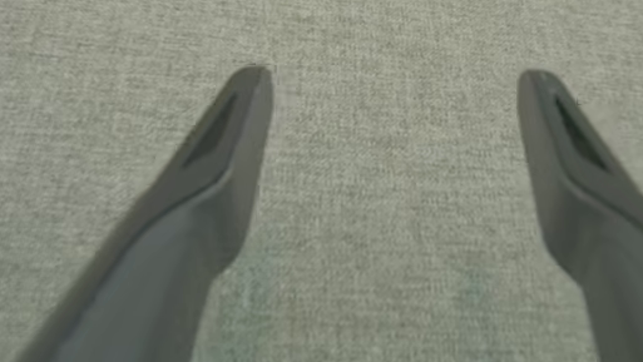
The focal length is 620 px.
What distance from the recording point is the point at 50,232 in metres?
0.14

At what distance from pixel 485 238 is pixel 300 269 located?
0.04 meters

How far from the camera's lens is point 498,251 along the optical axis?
0.15 metres

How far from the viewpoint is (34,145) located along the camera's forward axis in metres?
0.14

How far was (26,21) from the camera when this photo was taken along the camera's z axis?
159 mm

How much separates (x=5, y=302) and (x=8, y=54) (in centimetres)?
6.1

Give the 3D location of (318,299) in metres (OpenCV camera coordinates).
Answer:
(0.000, 0.025, 0.139)

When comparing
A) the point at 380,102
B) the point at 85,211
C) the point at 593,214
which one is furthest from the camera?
the point at 380,102

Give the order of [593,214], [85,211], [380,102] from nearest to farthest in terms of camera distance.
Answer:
[593,214] → [85,211] → [380,102]

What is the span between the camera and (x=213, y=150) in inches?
3.44

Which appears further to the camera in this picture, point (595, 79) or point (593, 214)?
point (595, 79)

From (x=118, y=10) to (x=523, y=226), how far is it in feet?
0.39

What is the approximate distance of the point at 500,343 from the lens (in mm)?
140

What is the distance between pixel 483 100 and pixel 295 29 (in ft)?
0.18

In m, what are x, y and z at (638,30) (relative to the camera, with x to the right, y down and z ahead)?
(0.103, -0.047, 0.185)

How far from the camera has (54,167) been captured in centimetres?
14.4

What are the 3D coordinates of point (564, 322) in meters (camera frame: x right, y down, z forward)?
(0.056, 0.032, 0.144)

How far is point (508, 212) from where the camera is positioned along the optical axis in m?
0.15

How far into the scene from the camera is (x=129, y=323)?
7.0cm

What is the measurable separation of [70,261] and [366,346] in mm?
64

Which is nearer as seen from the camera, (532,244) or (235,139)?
(235,139)

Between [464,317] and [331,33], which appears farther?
[331,33]

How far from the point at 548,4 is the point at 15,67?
154 mm
